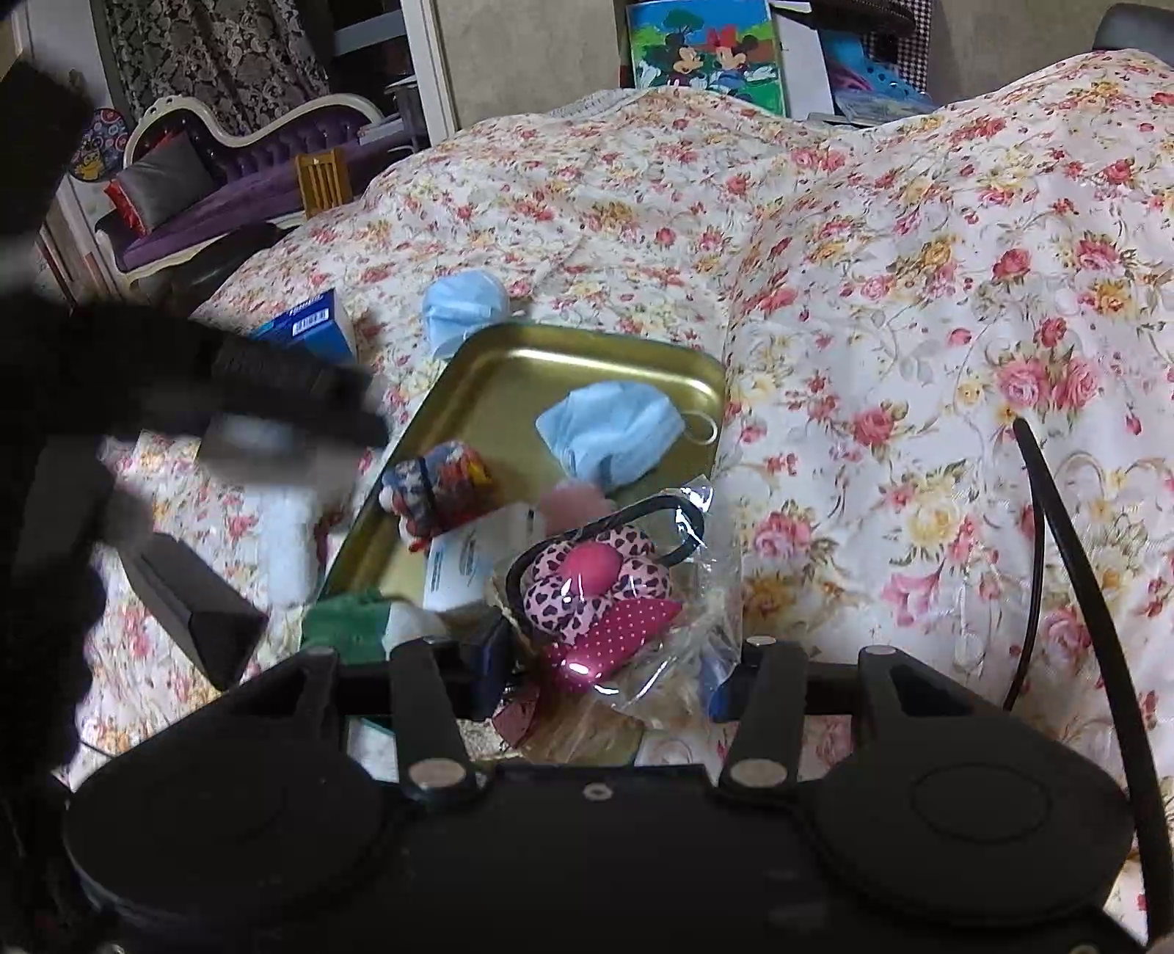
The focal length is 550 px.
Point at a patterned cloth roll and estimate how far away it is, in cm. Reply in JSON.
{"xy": [440, 492], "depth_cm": 31.2}
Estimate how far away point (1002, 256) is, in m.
0.22
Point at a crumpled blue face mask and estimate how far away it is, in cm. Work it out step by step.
Position in the image: (608, 436)
Edges: (559, 466), (666, 394)
Apparent size = sqrt((666 - 559)**2 + (466 - 394)**2) = 129 px
Real size ~ 8.2 cm
Distance from the camera = focal length * real size / apparent size = 550 * 8.2 / 129 = 35.0 cm
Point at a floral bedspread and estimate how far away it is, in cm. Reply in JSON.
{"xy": [917, 293], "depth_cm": 26.5}
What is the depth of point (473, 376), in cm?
41.5
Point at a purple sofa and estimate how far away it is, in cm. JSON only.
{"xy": [243, 169], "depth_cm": 164.7}
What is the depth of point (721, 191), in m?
0.52
